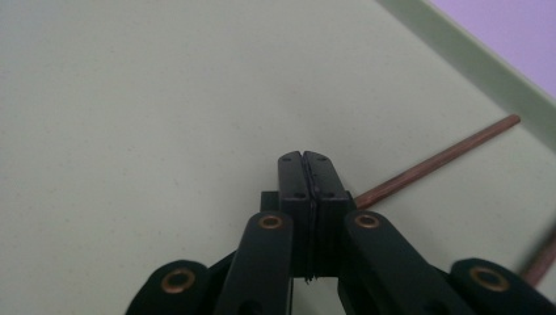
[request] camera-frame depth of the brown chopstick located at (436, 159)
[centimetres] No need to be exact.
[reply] About 12 centimetres
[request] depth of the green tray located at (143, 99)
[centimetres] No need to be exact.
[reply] About 13 centimetres
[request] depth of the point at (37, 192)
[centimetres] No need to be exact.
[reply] About 11 centimetres
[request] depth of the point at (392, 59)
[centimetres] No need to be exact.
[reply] About 14 centimetres
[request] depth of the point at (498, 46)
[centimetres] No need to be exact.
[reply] About 14 centimetres
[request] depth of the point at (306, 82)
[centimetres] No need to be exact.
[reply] About 13 centimetres
